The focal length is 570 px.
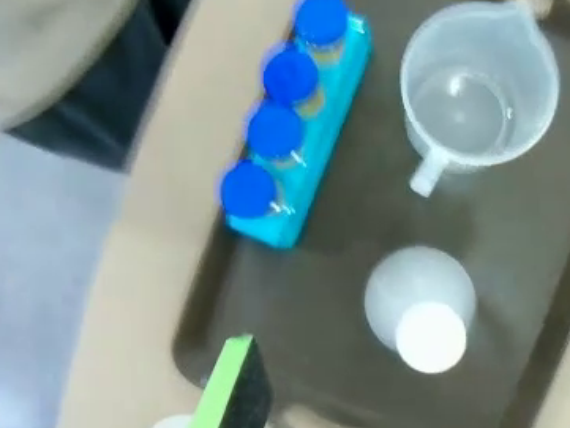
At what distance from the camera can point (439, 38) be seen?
345 mm

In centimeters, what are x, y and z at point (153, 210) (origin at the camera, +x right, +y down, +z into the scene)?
(-11.1, -0.2, 47.9)

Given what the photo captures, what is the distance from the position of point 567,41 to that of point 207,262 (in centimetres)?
33.8

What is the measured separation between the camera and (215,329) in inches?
18.44

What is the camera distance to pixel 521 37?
32.1 cm

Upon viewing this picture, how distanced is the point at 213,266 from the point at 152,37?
0.967ft

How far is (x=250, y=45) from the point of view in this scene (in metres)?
0.461

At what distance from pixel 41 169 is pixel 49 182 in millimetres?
46

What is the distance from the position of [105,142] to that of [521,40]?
488mm

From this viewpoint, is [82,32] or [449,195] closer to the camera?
[449,195]

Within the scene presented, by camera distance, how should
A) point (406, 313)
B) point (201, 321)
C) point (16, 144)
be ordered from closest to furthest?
point (406, 313), point (201, 321), point (16, 144)

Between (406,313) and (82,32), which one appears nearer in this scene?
(406,313)

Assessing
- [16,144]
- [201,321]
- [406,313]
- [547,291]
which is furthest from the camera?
[16,144]

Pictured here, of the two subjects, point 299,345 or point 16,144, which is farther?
point 16,144

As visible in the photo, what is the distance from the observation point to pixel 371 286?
41.0 centimetres

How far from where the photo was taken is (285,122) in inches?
13.36

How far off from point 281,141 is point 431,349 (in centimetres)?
14.8

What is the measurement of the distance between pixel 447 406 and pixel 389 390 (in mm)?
49

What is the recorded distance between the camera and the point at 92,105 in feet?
1.899

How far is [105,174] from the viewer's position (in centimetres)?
148.8

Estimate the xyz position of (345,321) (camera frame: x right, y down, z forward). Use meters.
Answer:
(0.046, 0.085, 0.447)

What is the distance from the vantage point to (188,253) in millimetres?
474

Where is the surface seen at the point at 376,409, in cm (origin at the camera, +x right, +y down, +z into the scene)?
(7.0, 15.9, 44.3)
